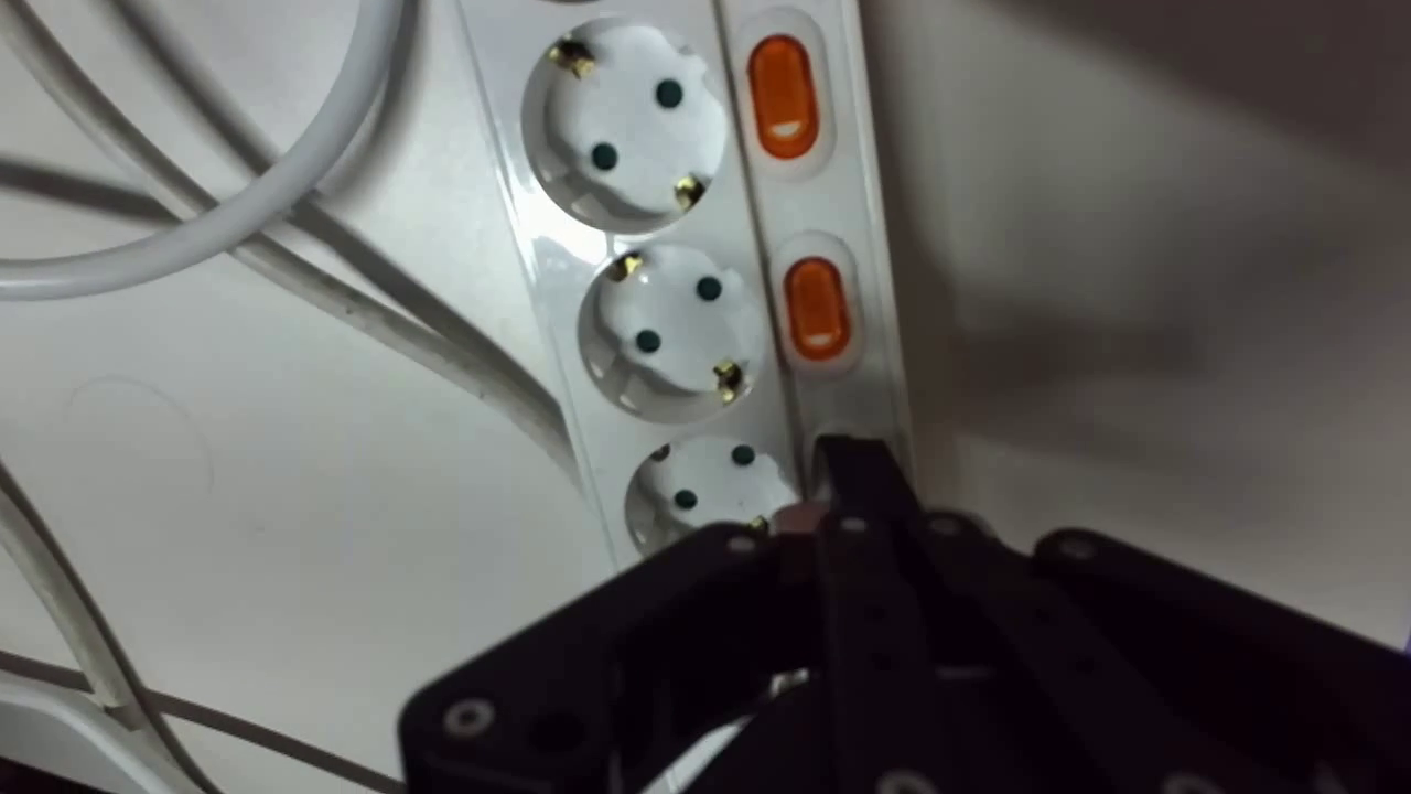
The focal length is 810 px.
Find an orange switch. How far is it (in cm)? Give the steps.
Location: (781, 70)
Edge pixels: (753, 102), (815, 92)
Size in pixels = sqrt((815 - 753)**2 + (102 - 92)**2) = 63 px
True size ~ 1.1 cm
Depth = focal length * true size / size in pixels = 810 * 1.1 / 63 = 14.1 cm
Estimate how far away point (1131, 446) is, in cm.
21.4
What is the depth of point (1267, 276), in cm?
19.5
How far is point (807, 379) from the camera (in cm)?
17.2
